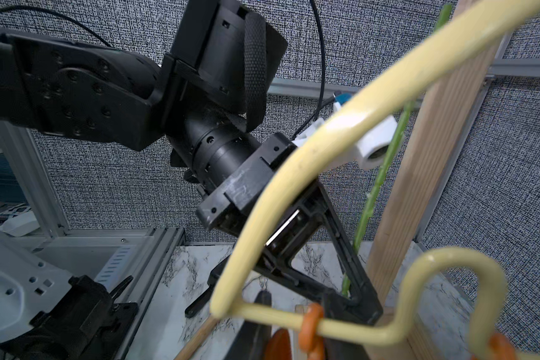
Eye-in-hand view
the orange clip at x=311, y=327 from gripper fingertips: 0.028 m
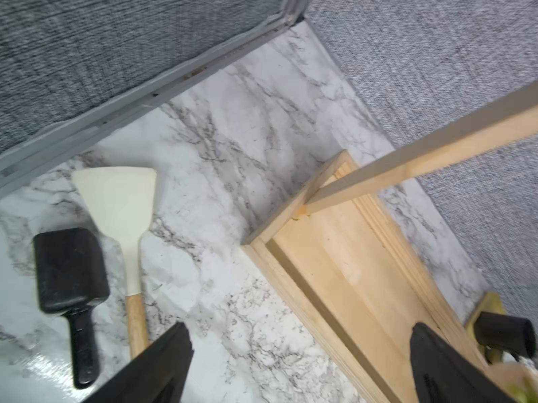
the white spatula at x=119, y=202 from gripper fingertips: 0.254 m
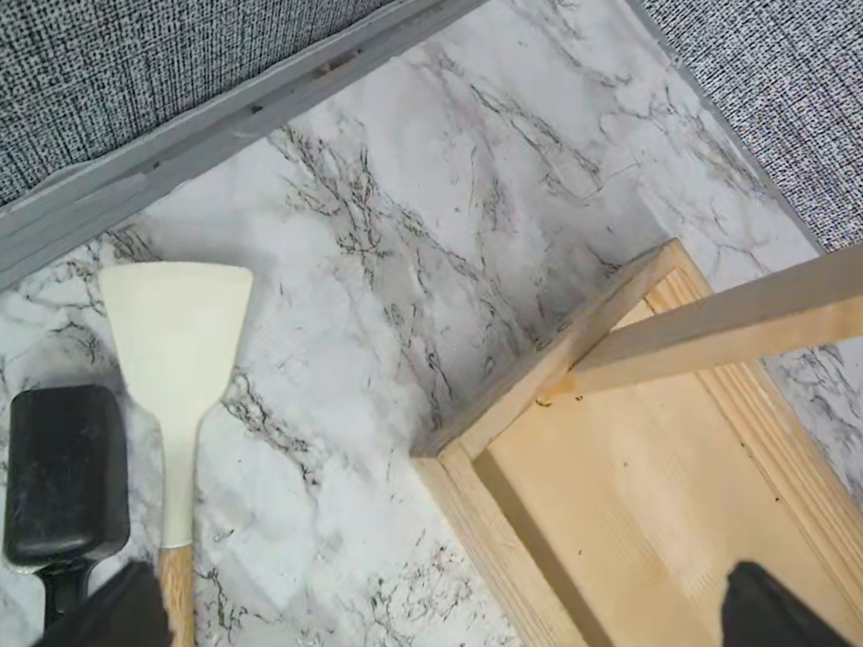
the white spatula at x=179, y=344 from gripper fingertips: 0.238 m
